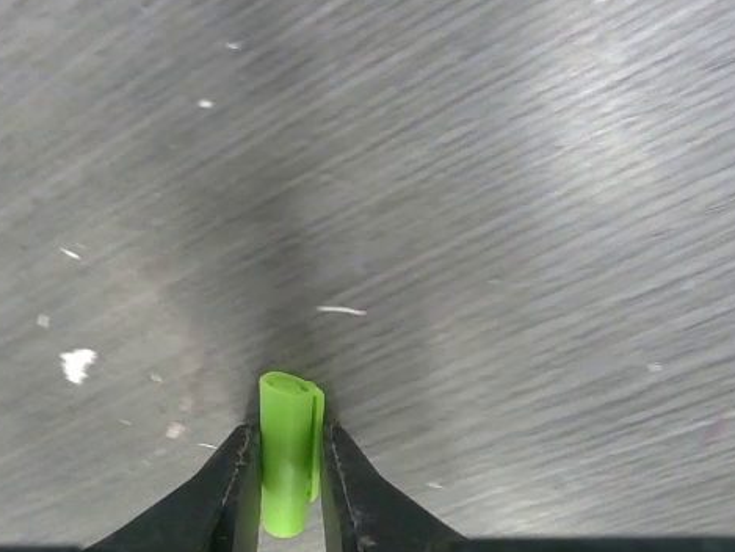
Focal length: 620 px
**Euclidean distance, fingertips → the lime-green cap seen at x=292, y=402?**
That's about 0.6 inches.

